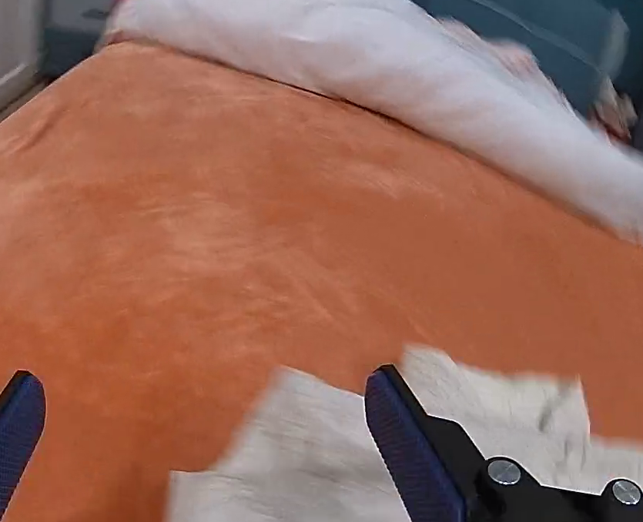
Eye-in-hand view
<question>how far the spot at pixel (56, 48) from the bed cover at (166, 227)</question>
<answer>60.7 in</answer>
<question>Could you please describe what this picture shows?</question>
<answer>A gripper is held over a soft orange cover with a crumpled white cloth lying on it, and puffy white bedding runs along the far side.</answer>
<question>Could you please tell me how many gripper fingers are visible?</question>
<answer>Two</answer>
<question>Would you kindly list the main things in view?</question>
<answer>Orange cover, white cloth, rolled-back white bedding, gripper fingers</answer>
